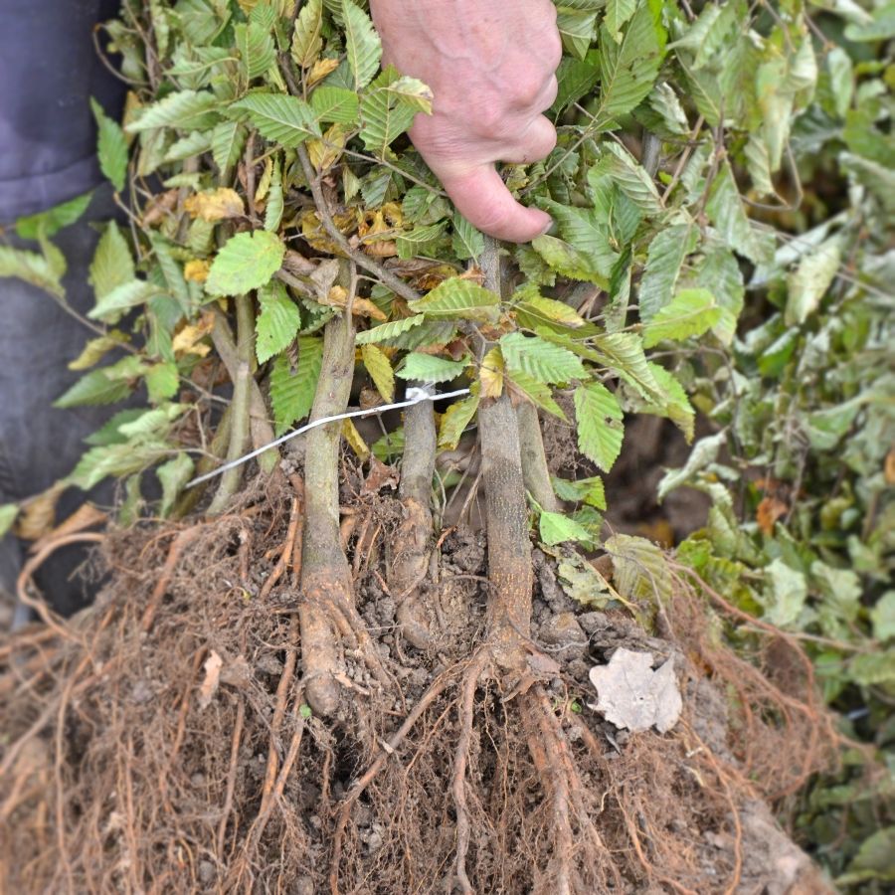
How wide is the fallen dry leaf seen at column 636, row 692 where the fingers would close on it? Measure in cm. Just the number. 3.7
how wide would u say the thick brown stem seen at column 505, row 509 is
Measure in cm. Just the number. 1.8
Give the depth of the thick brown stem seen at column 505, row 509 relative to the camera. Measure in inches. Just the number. 25.2
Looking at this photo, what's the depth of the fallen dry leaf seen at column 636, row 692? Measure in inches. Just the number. 25.1
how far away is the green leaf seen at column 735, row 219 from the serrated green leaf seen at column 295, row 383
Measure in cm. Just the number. 23.4
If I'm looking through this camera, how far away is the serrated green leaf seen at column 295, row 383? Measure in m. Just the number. 0.661
